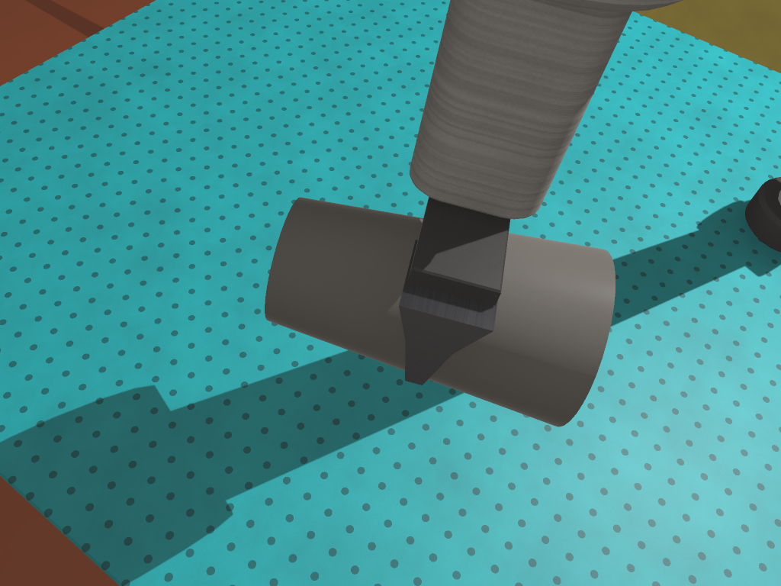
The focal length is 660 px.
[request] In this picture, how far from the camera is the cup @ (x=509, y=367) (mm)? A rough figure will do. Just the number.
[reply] 215
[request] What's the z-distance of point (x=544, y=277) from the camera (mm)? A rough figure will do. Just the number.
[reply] 215
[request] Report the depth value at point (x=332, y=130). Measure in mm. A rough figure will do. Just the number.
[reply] 741
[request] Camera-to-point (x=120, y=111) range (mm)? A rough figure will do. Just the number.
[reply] 735
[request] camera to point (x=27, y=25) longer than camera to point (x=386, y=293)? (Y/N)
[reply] Y.
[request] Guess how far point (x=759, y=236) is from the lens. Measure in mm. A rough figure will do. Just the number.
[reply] 684
